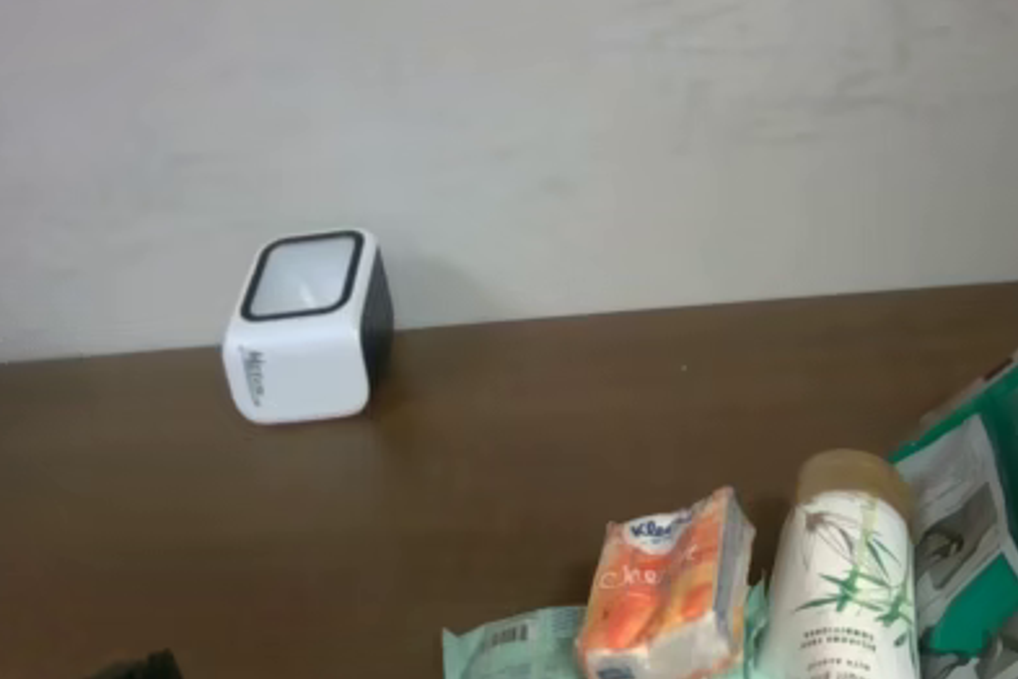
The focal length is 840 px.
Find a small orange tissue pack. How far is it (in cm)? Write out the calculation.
Location: (659, 641)
Edges: (584, 619), (743, 574)
Span in the image = √((743 − 584)² + (619 − 574)²) = 165 px
True span ≈ 5.3 cm
Depth = focal length × true span ÷ span in the image = 840 × 5.3 ÷ 165 = 27.0 cm
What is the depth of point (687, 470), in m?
0.434
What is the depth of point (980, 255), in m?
0.579
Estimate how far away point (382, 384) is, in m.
0.570
